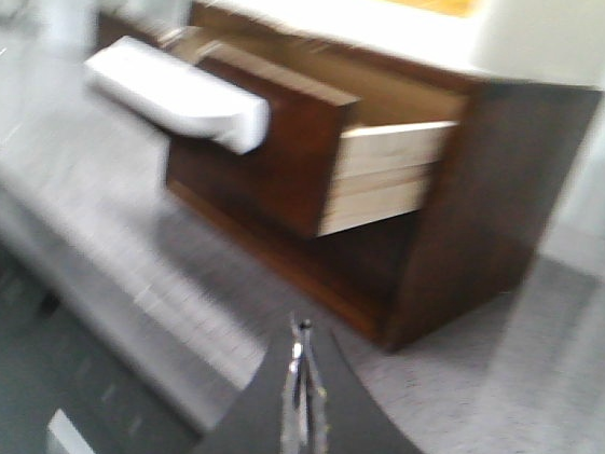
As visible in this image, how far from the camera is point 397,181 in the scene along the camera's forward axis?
318 mm

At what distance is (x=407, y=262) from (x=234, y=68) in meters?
0.172

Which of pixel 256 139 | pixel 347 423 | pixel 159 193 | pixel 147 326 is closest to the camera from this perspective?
pixel 347 423

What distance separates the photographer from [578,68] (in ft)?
1.389

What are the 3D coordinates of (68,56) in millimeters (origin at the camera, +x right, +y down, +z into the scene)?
(-526, -383, 1195)

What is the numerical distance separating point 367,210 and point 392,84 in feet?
0.381

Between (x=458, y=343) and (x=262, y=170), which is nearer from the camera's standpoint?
(x=262, y=170)

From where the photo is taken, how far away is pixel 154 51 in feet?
1.303

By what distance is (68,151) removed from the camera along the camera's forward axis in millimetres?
678

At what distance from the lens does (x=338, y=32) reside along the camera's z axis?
15.83 inches

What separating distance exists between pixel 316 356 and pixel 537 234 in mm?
473

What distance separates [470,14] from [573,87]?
5.75 inches

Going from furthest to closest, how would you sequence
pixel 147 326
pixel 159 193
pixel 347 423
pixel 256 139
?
pixel 159 193 > pixel 147 326 > pixel 256 139 > pixel 347 423

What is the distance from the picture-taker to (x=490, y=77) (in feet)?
1.097

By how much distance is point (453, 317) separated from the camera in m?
0.447

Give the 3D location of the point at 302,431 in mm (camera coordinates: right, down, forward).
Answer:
(0, 35, 92)

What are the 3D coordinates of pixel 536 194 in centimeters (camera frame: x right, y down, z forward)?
(20.4, -2.8, 46.1)

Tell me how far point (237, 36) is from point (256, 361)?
0.300 metres

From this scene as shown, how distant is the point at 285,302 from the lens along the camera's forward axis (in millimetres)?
439

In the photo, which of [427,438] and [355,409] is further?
[427,438]

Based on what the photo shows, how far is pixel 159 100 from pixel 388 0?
0.173 meters

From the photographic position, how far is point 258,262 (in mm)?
491
